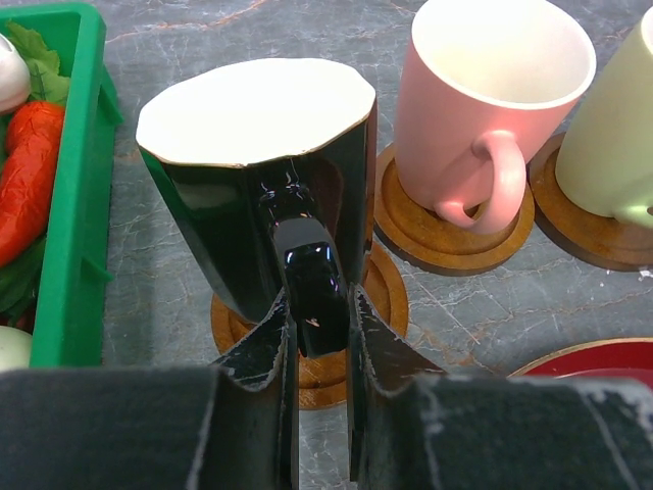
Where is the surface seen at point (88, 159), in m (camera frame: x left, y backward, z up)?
(0.128, -0.208, 0.045)

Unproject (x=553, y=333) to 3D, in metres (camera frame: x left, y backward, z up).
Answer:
(-0.127, -0.229, -0.050)

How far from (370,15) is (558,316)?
0.999 feet

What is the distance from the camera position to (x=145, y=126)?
129 mm

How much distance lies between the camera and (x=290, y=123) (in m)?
0.124

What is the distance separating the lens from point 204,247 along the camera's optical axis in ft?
0.447

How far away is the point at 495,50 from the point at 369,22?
0.192 metres

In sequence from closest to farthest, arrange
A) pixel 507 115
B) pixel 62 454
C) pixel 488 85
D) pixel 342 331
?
pixel 62 454, pixel 342 331, pixel 507 115, pixel 488 85

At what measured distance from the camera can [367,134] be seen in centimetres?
12.7

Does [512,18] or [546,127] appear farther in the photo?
[512,18]

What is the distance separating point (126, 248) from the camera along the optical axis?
0.247m

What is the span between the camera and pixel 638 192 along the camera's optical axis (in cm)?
22.1

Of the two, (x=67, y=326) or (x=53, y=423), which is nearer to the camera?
(x=53, y=423)

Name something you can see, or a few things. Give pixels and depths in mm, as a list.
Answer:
- pink mug (480,112): 166 mm
- black mug (255,184): 115 mm
- brown saucer (386,296): 226 mm
- pale green mug (612,133): 208 mm

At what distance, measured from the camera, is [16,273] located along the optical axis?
18.8 cm

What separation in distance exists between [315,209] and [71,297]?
0.412 ft

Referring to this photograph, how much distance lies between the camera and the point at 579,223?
0.834 feet

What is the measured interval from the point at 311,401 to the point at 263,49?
0.339 metres
